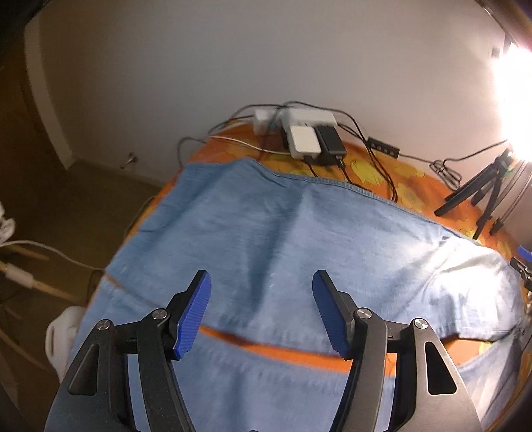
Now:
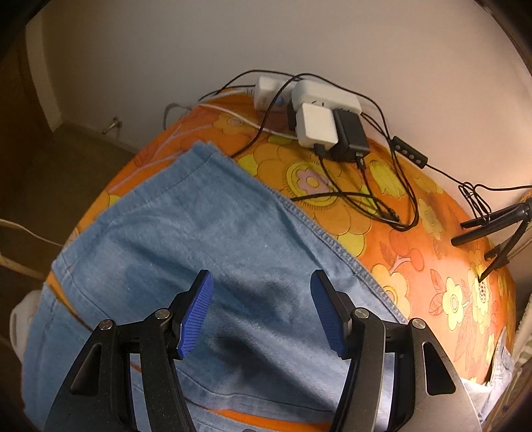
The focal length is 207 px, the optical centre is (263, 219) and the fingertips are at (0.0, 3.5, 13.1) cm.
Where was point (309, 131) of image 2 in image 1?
[297, 146]
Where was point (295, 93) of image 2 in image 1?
[284, 119]
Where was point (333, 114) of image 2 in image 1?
[315, 130]
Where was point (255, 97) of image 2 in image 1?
[254, 125]
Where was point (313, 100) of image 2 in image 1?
[297, 122]
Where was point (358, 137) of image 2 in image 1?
[336, 144]
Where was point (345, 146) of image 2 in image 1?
[327, 153]
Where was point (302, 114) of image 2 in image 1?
[290, 134]
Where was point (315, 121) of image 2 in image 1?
[301, 138]
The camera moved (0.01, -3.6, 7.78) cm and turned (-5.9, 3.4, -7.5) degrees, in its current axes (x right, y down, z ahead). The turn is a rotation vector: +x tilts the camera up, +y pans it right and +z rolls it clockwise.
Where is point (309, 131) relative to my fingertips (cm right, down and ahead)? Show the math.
In image 1: (297, 146)
Lens distortion: small
Without the rotation = (297, 146) rotated by (5.9, -3.4, 7.5) degrees = (297, 126)
Parallax in x = 297 - 309 = -12 px
Pixels from centre = 297 - 263 = 34 px
Depth = (focal length × move right - pixels from centre × move ahead) / parallax = (207 × 0.01 - 34 × 7.78) / (-12) = (2.07 - 264.52) / (-12) = -262.45 / (-12) = 21.9 cm
Right of the camera ≈ 5.3 cm
Down from the camera ≈ -10.2 cm
From the fingertips = (right, down, depth) - fingertips = (5.3, -10.2, 21.9) - (0.0, 3.5, 13.1) = (5.3, -13.7, 8.8) cm
Between the fingers? no
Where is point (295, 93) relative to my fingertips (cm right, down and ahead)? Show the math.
In image 1: (284, 119)
Lens distortion: too large to triangulate
Depth ≈ 22.4 cm
Right of the camera ≈ 4.1 cm
Down from the camera ≈ -15.9 cm
From the fingertips = (right, down, depth) - fingertips = (4.1, -15.9, 22.4) - (0.0, 3.5, 13.1) = (4.1, -19.4, 9.3) cm
Between the fingers? no
